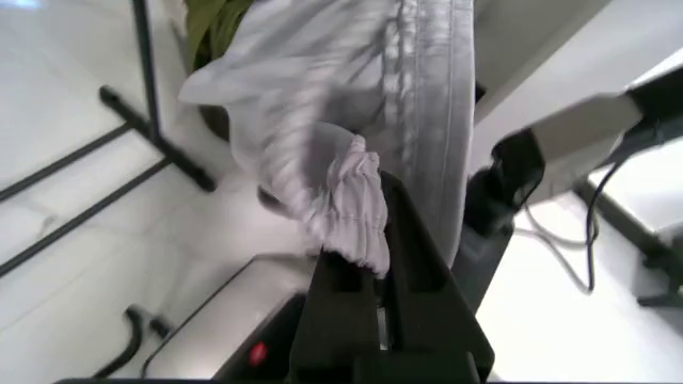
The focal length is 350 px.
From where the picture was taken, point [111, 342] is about seventy-one centimetres away.
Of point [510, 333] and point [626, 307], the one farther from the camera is point [626, 307].
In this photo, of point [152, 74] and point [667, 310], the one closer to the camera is point [152, 74].
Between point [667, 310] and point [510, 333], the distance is seventy-eight centimetres.
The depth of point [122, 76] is one hundred centimetres.
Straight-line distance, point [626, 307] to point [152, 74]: one hundred seventy-four centimetres.
